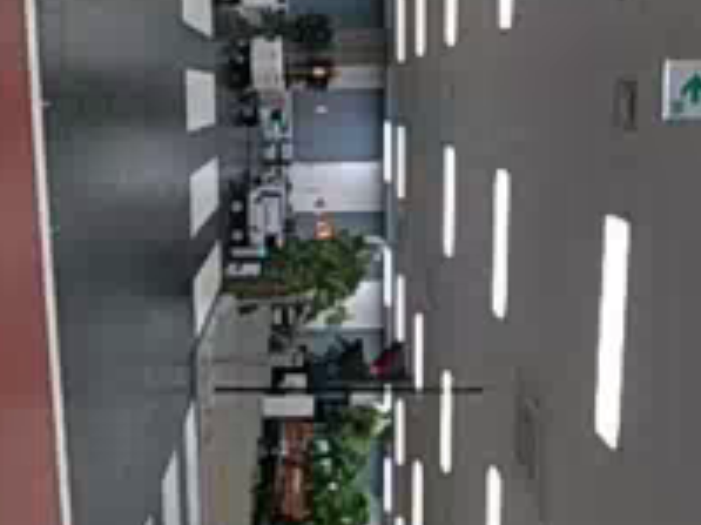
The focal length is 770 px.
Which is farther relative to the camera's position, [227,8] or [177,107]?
[227,8]

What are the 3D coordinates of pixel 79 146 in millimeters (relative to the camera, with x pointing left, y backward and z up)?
(1299, -3508, 555)

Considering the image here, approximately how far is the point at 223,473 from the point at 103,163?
17.106ft

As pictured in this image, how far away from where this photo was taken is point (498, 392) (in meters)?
6.99

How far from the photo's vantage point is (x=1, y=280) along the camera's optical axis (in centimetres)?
262.3

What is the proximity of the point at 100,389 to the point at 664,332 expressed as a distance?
276.3 centimetres

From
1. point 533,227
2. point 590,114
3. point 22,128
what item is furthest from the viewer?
point 533,227

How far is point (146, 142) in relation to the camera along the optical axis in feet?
16.21

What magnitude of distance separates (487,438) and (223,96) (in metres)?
5.11

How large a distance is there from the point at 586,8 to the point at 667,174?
145.9 cm

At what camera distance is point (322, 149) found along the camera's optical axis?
1178.6 cm

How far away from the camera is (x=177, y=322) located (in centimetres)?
605.8

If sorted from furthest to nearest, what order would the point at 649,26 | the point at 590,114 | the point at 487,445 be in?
the point at 487,445, the point at 590,114, the point at 649,26

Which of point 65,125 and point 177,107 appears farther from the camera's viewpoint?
point 177,107

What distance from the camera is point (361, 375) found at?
7143 mm

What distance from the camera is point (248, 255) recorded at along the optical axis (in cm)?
970.3

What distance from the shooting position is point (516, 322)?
6321mm

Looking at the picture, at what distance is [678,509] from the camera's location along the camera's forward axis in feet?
12.03

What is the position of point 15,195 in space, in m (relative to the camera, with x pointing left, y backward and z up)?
(1.253, -2.731, 0.248)

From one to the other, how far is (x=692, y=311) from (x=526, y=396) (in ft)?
8.91

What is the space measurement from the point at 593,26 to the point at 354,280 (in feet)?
19.11

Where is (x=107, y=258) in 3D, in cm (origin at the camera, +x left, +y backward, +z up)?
(130.6, -398.9, 1.8)

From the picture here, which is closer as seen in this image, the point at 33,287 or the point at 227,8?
the point at 33,287
